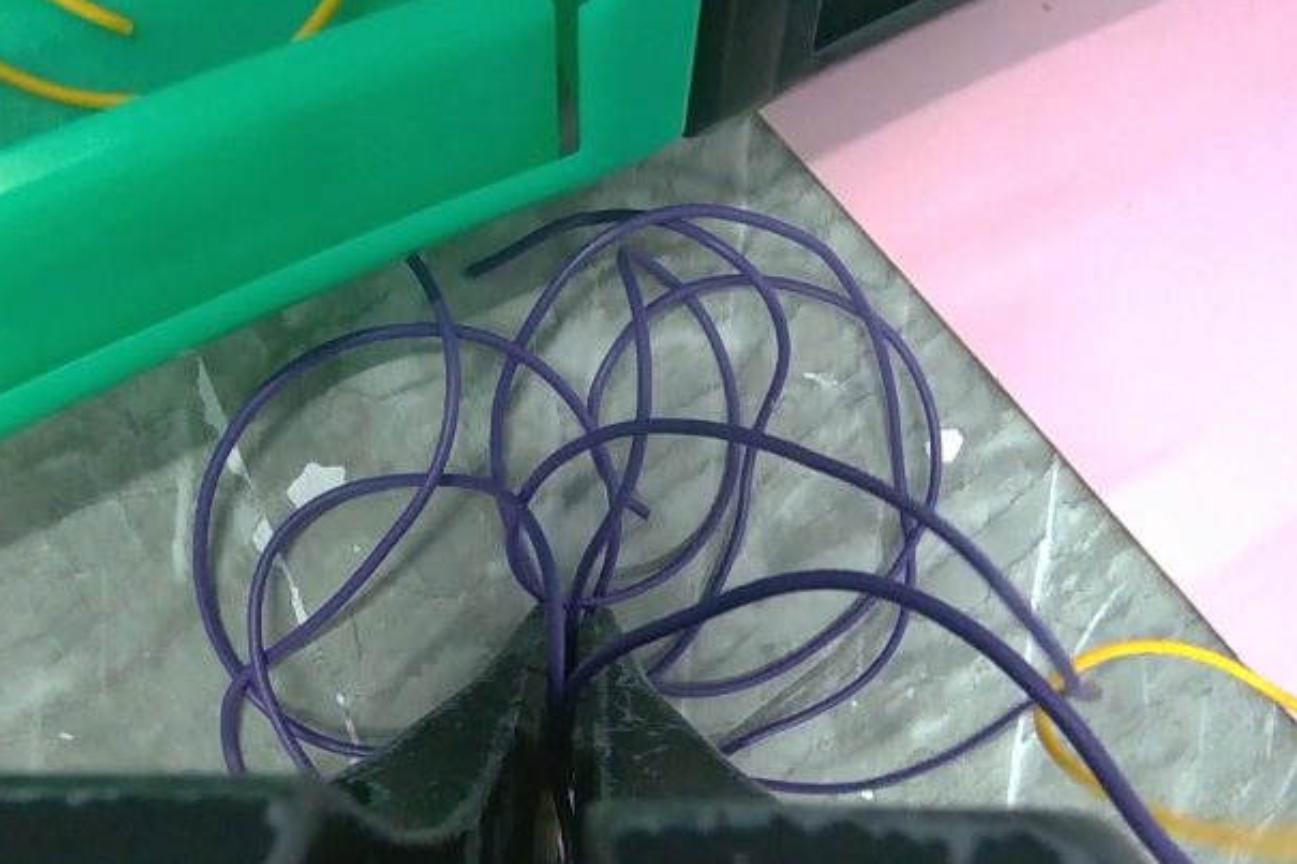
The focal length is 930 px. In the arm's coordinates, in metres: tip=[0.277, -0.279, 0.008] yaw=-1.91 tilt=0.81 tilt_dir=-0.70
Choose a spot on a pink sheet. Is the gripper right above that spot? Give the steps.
Pink sheet: at (1184, 189)
Spot straight below the gripper: (564, 617)
Gap right in the image ≈ 0.125 m
Gap up in the image ≈ 0.077 m
Image right, in the arm's axes = (cos(yaw), sin(yaw)) = (cos(-1.91), sin(-1.91)) = (-0.333, -0.943)
Image up, in the arm's axes = (-sin(yaw), cos(yaw)) = (0.943, -0.333)
Move = gap right × image right + gap up × image up = 0.125 × (-0.333, -0.943) + 0.077 × (0.943, -0.333) = (0.031, -0.144) m
New position = tip + move = (0.277, -0.279) + (0.031, -0.144) = (0.308, -0.423) m
Length of the move = √(0.031² + (-0.144)²) = 0.147 m
Lined up (within 0.02 m)? 0.147 ≥ 0.02, so no
